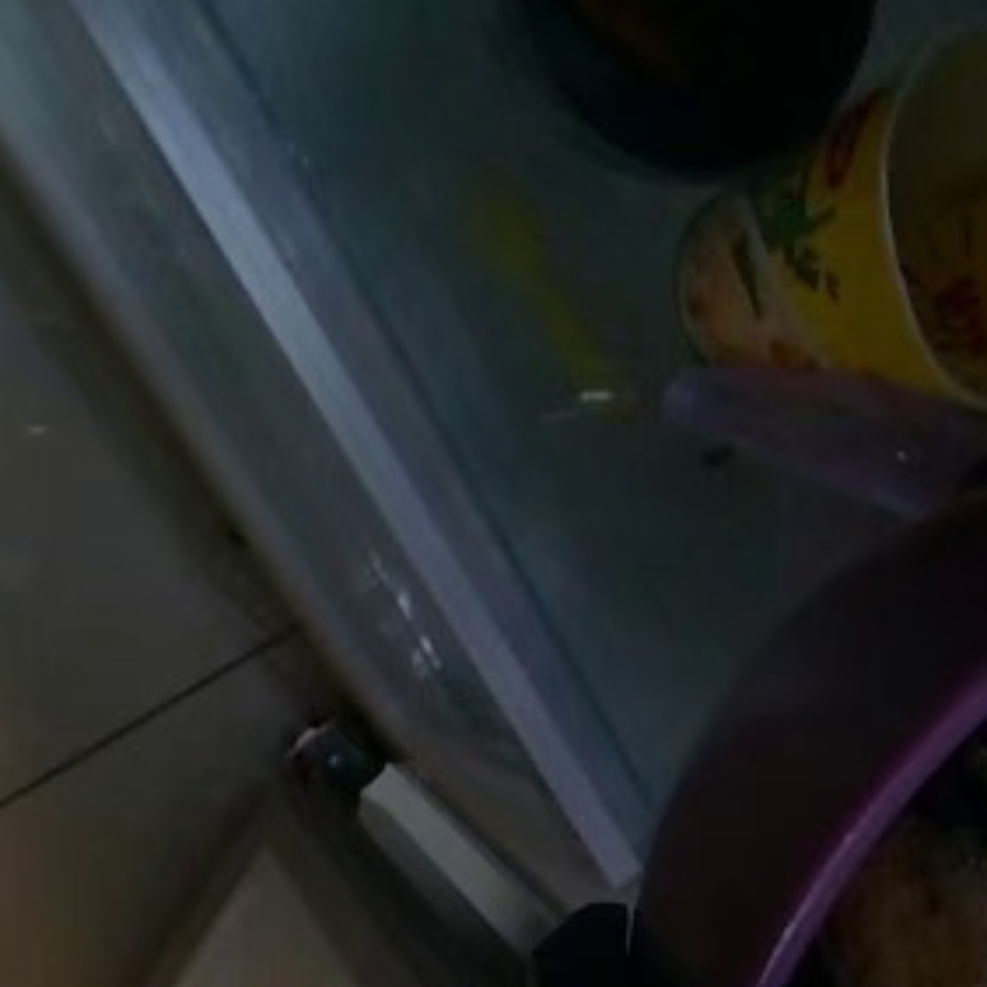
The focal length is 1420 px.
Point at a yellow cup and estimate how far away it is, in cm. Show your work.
Location: (964, 246)
Opposite edges: (901, 384), (964, 29)
Size in the image = sqrt((964 - 901)**2 + (384 - 29)**2) = 361 px
True size ~ 7.6 cm
Depth = focal length * true size / size in the image = 1420 * 7.6 / 361 = 29.9 cm
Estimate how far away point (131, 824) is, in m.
0.702
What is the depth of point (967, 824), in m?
0.120
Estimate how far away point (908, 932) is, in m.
0.120
